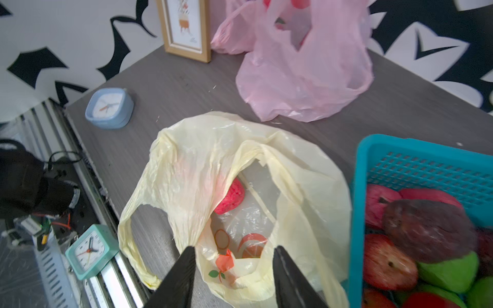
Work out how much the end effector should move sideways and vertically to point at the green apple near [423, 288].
The offset is 8.8 inches to the right and 5.6 inches down.
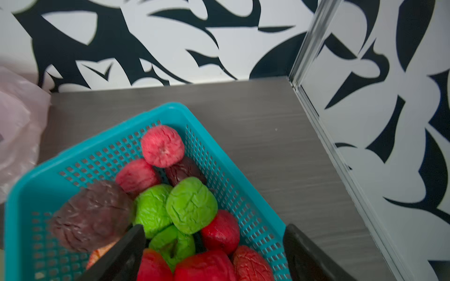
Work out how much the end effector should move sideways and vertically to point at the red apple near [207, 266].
The offset is 0.5 inches to the left and 4.0 inches down.
